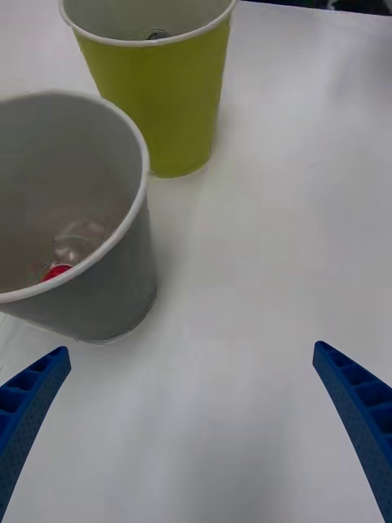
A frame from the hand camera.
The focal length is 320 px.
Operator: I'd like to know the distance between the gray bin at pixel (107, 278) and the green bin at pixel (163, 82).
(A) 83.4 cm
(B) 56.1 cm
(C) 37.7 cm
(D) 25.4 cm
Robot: (D)
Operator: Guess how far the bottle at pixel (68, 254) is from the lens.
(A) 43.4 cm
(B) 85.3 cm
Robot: (A)
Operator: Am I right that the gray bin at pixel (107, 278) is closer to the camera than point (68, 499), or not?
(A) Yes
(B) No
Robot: (A)
